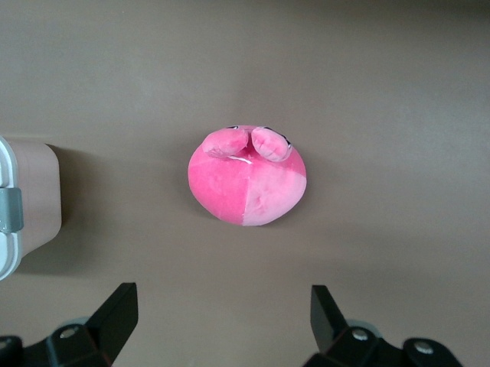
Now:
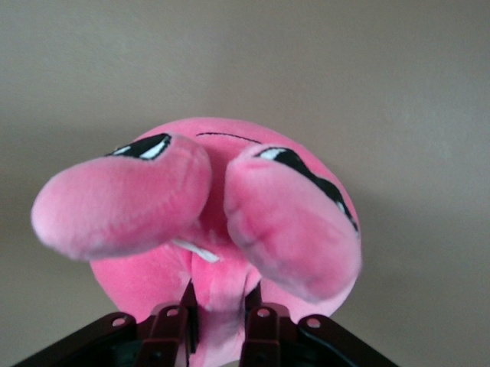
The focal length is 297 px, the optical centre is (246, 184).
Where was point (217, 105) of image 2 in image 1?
[237, 120]
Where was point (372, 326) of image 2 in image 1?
[324, 226]
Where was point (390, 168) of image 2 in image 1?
[322, 143]
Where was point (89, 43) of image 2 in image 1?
[177, 97]
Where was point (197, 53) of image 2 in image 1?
[226, 97]
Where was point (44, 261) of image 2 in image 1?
[156, 204]
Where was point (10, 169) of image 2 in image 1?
[140, 159]
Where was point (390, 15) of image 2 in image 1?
[312, 74]
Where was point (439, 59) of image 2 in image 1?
[337, 91]
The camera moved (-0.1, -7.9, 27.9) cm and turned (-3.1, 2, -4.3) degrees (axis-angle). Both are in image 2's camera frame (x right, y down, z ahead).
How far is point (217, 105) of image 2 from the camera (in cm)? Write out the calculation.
In image 1: (237, 120)
Lens distortion: small
Without the rotation = (237, 120) rotated by (3.1, -2, 4.3) degrees = (232, 102)
Parallax in x = 232 - 217 = 15 px
Pixels from centre = 232 - 246 = -14 px
Depth = (focal length * move right - pixels from centre * move ahead) / parallax = (297 * (-0.1) - (-14) * 27.9) / 15 = (-29.7 - (-390.6)) / 15 = 360.9 / 15 = 24.1 cm
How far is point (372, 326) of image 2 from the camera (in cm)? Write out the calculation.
In image 1: (324, 226)
Lens distortion: small
Without the rotation = (324, 226) rotated by (3.1, -2, 4.3) degrees = (310, 215)
Parallax in y = 215 - 326 = -111 px
Pixels from centre = 215 - 184 = 31 px
Depth = (focal length * move down - pixels from centre * move ahead) / parallax = (297 * (-7.9) - 31 * 27.9) / (-111) = (-2346.3 - 864.9) / (-111) = -3211.2 / (-111) = 28.9 cm
